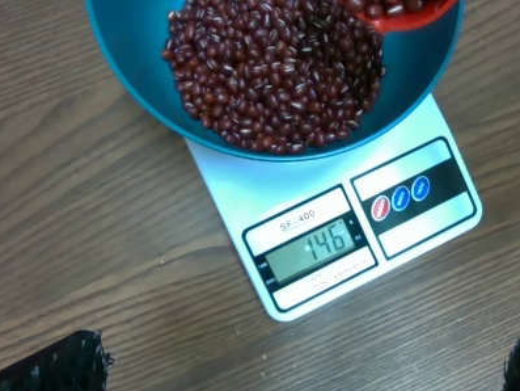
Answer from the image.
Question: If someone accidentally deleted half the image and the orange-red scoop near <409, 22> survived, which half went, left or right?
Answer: left

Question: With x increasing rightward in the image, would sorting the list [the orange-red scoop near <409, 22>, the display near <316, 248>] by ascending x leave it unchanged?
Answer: no

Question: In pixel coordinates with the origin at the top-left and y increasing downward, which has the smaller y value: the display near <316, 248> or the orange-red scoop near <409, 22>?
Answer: the orange-red scoop

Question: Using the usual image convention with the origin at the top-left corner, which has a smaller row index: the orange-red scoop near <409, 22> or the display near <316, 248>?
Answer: the orange-red scoop

